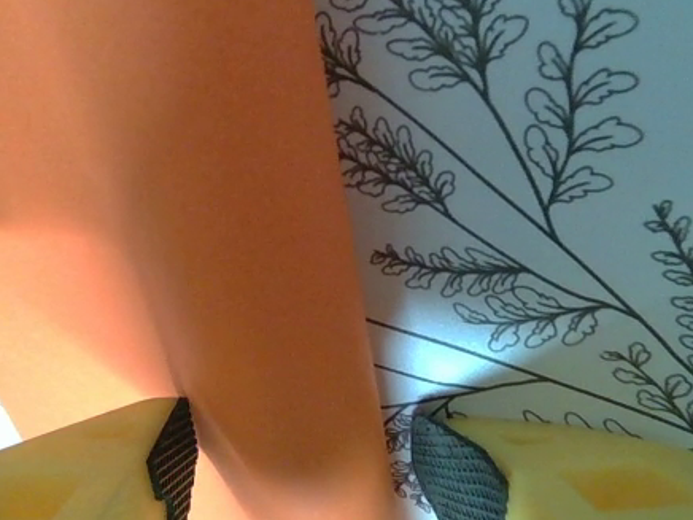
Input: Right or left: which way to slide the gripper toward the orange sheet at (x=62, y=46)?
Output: left
